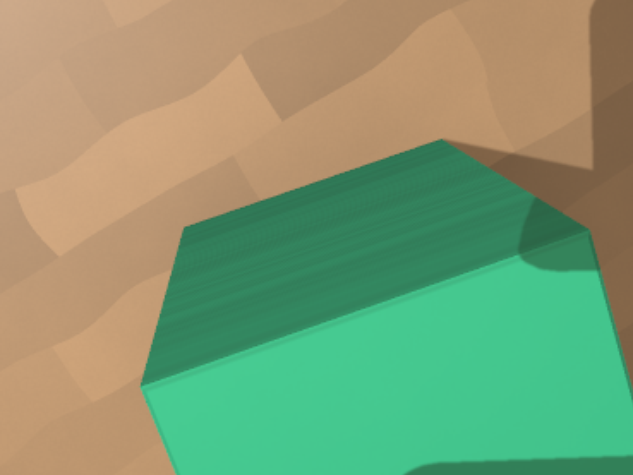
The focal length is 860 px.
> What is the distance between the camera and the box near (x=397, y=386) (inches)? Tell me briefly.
The distance from the camera to the box near (x=397, y=386) is 4.9 inches.
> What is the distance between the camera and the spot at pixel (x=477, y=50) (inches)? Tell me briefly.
The distance from the camera to the spot at pixel (x=477, y=50) is 8.2 inches.
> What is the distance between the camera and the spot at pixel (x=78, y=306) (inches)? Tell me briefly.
The distance from the camera to the spot at pixel (x=78, y=306) is 8.5 inches.
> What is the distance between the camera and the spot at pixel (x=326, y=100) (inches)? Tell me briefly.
The distance from the camera to the spot at pixel (x=326, y=100) is 8.2 inches.
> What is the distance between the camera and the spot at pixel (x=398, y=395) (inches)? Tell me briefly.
The distance from the camera to the spot at pixel (x=398, y=395) is 4.9 inches.
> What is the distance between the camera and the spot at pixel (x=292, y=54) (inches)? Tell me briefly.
The distance from the camera to the spot at pixel (x=292, y=54) is 8.0 inches.
